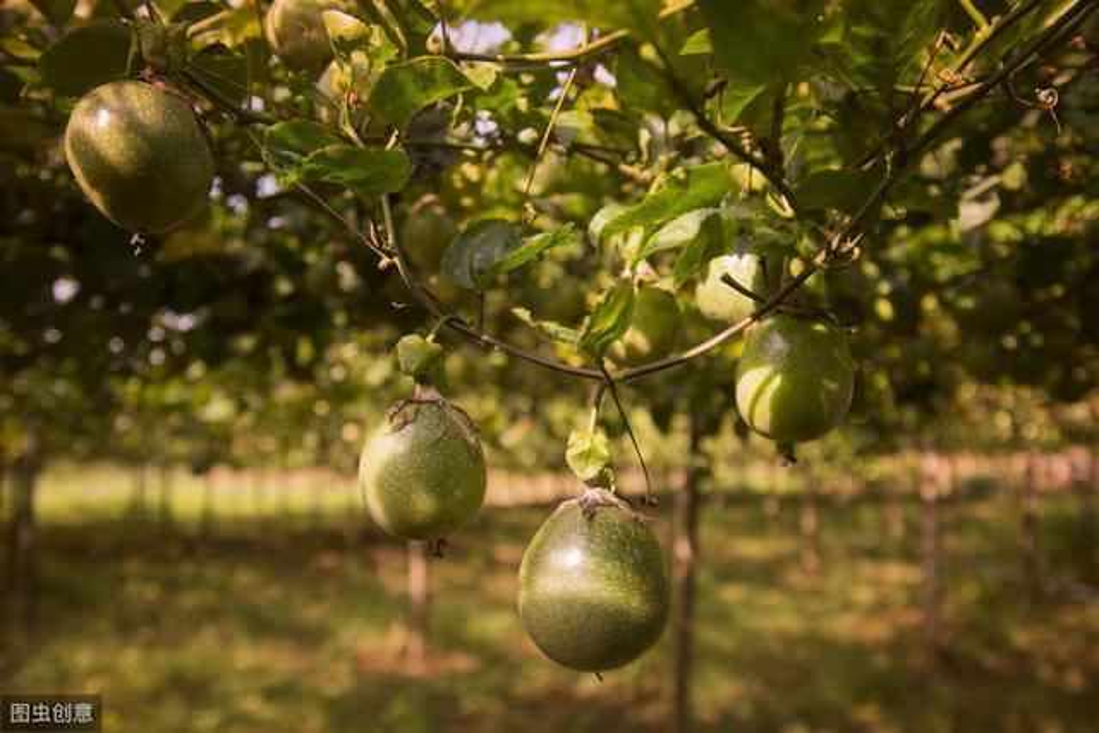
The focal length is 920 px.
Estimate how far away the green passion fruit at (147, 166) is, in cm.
39.9
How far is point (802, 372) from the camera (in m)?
0.450
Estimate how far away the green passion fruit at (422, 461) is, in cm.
41.6
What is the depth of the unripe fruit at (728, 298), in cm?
49.7
